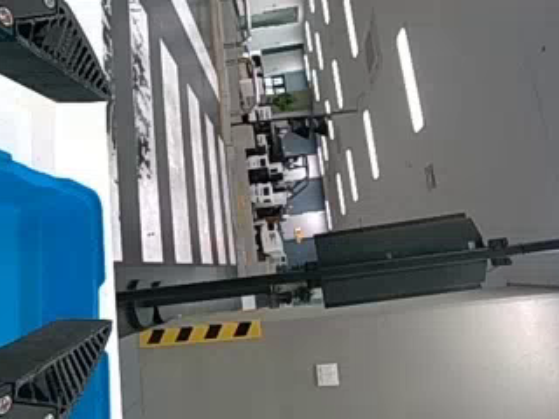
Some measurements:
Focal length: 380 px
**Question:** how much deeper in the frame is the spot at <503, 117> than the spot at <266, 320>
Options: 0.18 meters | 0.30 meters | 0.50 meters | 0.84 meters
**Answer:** 0.50 meters

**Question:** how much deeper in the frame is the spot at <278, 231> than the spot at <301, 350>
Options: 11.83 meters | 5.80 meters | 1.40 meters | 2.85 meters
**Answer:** 5.80 meters

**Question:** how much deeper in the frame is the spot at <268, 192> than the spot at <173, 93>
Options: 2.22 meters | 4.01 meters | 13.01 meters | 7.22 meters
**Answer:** 4.01 meters

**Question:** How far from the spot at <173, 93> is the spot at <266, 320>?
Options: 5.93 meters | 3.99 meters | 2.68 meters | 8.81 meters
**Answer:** 2.68 meters

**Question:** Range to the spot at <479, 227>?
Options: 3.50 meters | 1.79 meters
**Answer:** 3.50 meters

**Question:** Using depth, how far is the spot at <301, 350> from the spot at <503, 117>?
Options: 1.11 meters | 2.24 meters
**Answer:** 2.24 meters

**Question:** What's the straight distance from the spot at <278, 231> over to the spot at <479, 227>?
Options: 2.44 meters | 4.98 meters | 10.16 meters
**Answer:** 4.98 meters

